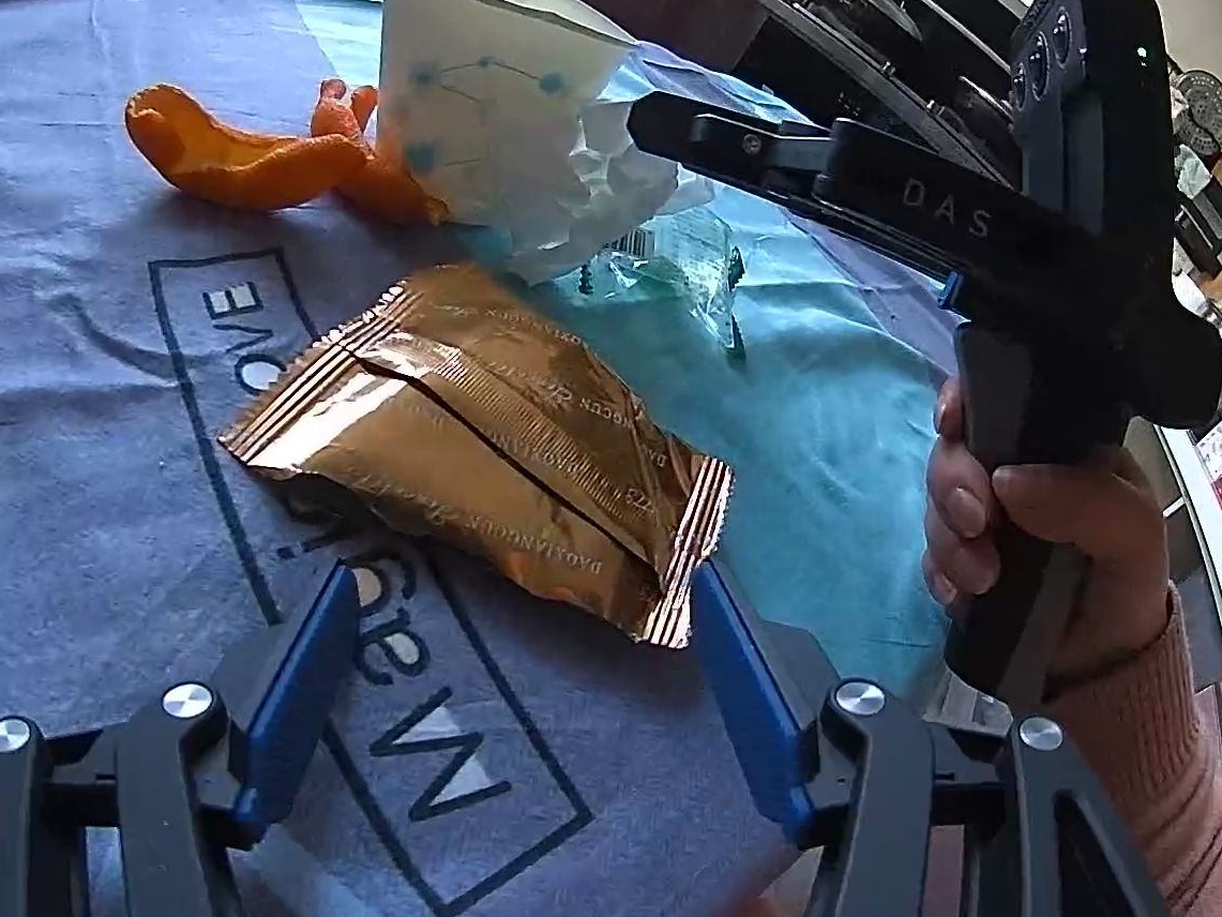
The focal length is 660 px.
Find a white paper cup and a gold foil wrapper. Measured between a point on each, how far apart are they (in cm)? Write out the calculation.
White paper cup: pixel (491, 56), depth ≈ 17.5 cm
Gold foil wrapper: pixel (454, 409), depth ≈ 14.2 cm
Gap in the image plane ≈ 10.3 cm
Depth gap = 17.5 − 14.2 = 3.3 cm
Straight-line distance = √(gap in the image plane² + depth gap²) = √(10.3² + 3.3²) = 10.8 cm
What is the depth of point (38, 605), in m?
0.092
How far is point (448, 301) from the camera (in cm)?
16.5
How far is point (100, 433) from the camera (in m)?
0.119
